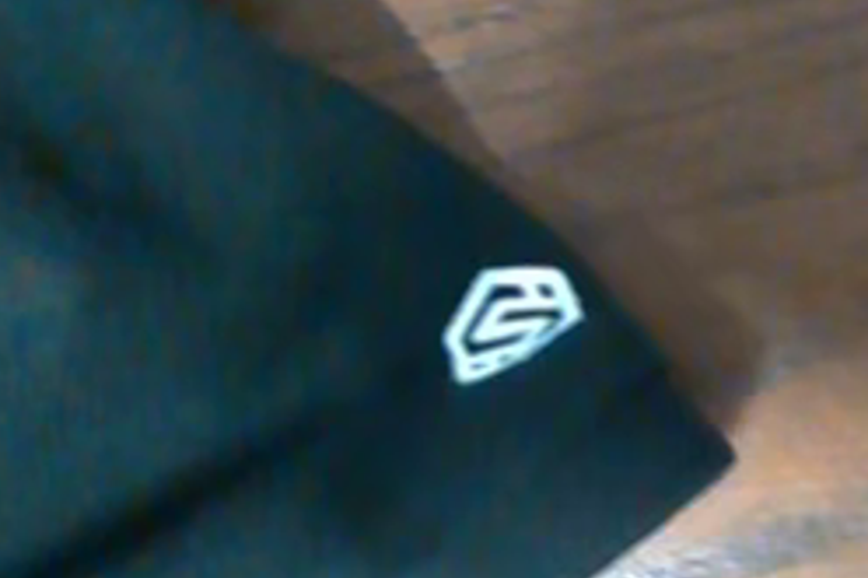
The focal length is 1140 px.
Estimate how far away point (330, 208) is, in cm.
14.9
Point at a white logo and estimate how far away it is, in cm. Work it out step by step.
Position in the image: (519, 313)
Edge pixels: (447, 345), (569, 284)
Apparent span = √((569 − 447)² + (345 − 284)²) = 136 px
Actual span ≈ 1.8 cm
Distance from the camera = focal length × actual span ÷ apparent span = 1140 × 1.8 ÷ 136 = 15.1 cm
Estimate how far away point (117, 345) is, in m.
0.145
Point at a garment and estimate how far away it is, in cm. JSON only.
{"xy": [36, 376], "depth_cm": 14.5}
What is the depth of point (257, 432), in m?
0.149
